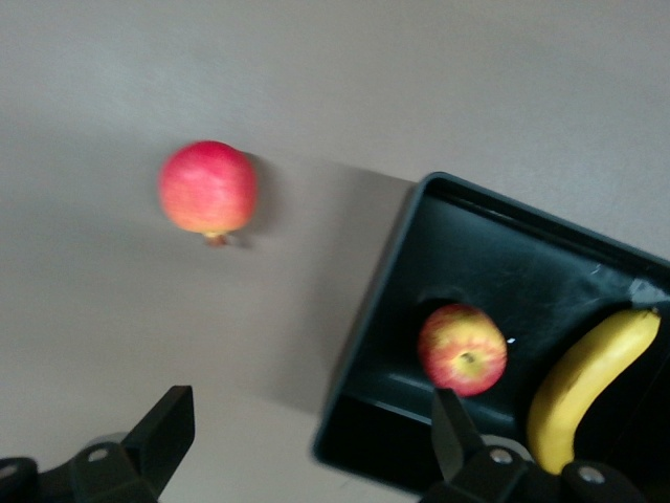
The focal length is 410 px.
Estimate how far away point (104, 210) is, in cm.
37.9
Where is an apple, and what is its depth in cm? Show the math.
Position in the image: (462, 349)
Edges: (435, 311), (487, 389)
Size in pixels = √((487 - 435)² + (389 - 311)²) = 94 px
Actual size ≈ 7.4 cm
Depth = focal length × actual size / size in pixels = 410 × 7.4 / 94 = 32.3 cm
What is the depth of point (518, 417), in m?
0.406
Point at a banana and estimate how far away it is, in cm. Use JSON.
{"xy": [588, 383], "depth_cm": 34.6}
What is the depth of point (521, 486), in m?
0.096
